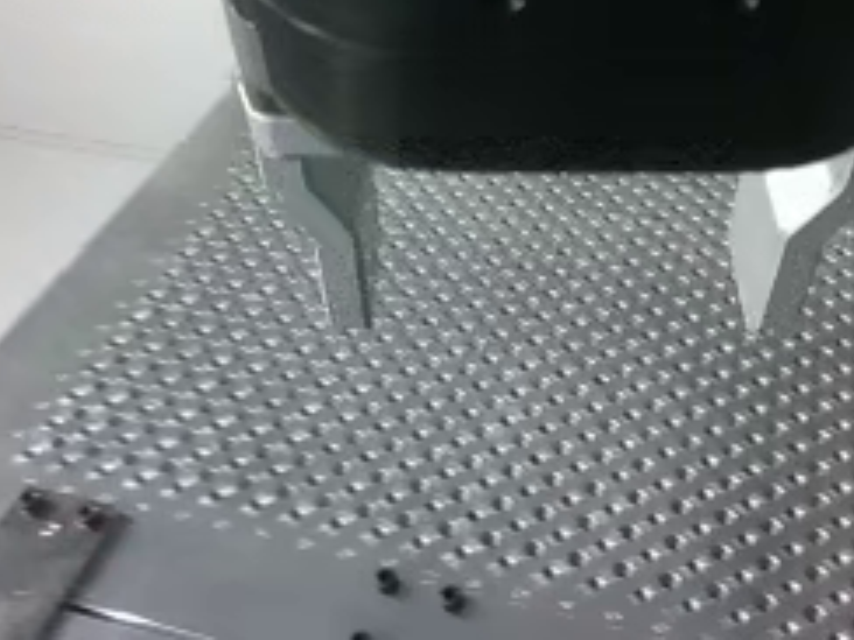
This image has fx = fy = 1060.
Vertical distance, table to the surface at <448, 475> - 0.0 centimeters
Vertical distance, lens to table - 40.0 centimeters
